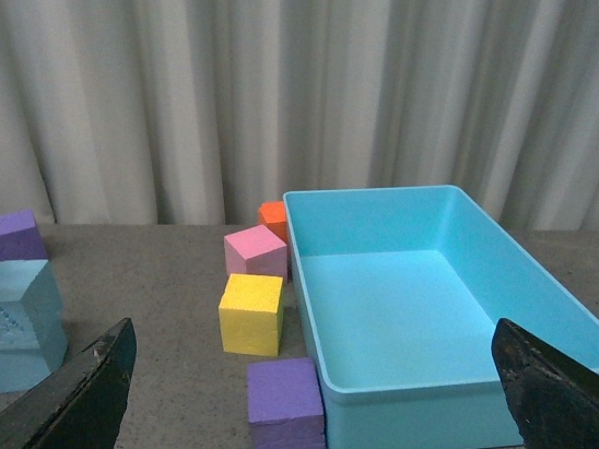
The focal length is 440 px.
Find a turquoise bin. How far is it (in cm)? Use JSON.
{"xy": [408, 275], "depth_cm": 58.5}
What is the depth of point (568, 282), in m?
0.575
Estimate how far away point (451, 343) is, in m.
0.477
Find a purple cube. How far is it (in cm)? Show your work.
Pixel: (284, 401)
Edges: (248, 415), (322, 407)
Size in pixels = √((322 - 248)² + (415 - 407)²) = 74 px
True size ≈ 5.7 cm
Distance = focal length · true size / size in pixels = 440 · 5.7 / 74 = 33.9 cm
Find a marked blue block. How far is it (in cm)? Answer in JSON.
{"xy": [10, 306], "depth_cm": 37.4}
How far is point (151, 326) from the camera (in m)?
0.506
